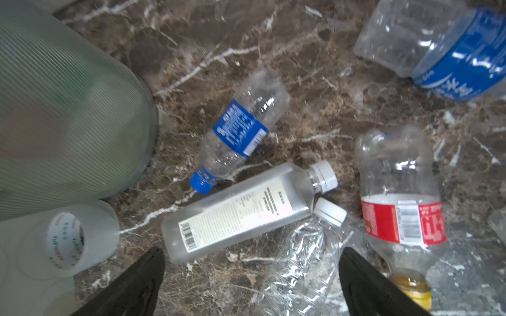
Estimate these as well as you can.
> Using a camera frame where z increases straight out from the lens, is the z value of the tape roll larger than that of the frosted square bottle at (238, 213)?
Yes.
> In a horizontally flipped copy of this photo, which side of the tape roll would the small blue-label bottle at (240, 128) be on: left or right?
Left.
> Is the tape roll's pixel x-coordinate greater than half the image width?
No.
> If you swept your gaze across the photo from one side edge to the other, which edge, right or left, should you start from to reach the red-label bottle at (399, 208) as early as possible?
Right.
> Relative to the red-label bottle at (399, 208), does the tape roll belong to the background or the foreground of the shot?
The background.
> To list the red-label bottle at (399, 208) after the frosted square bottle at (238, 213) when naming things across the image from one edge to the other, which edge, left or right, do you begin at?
Left.
